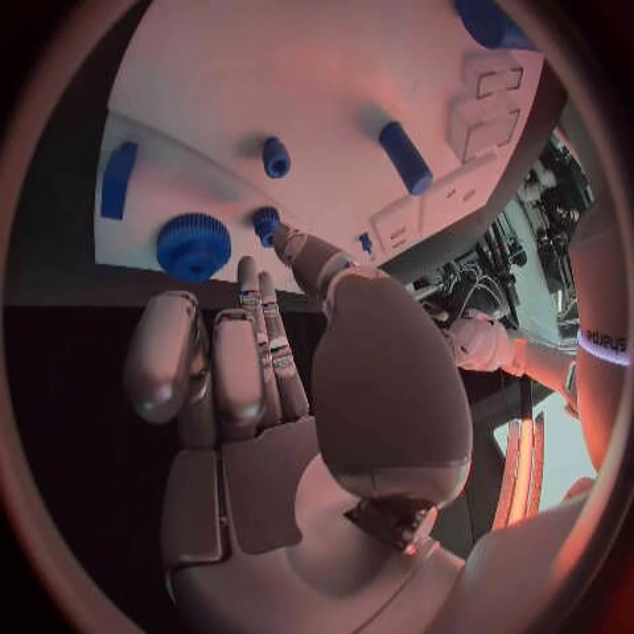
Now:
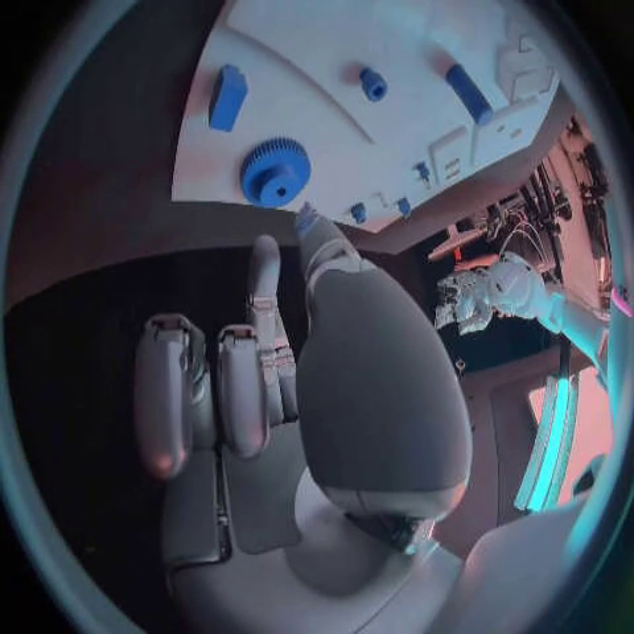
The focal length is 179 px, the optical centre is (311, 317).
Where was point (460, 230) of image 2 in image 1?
[417, 288]
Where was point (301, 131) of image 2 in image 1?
[214, 206]
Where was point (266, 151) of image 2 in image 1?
[179, 226]
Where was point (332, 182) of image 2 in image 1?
[261, 256]
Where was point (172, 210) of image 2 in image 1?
[98, 269]
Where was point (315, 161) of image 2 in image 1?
[234, 237]
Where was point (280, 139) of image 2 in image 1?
[193, 214]
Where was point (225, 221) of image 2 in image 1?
[153, 284]
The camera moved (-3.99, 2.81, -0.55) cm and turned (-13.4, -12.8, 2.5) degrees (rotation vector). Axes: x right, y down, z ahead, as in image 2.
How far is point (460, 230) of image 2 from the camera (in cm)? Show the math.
Match in image 1: (417, 288)
Lens distortion: too large to triangulate
Depth by eye ~ 116.4 cm
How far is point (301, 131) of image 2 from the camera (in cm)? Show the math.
Match in image 1: (214, 206)
Lens distortion: too large to triangulate
Depth by eye ~ 10.6 cm
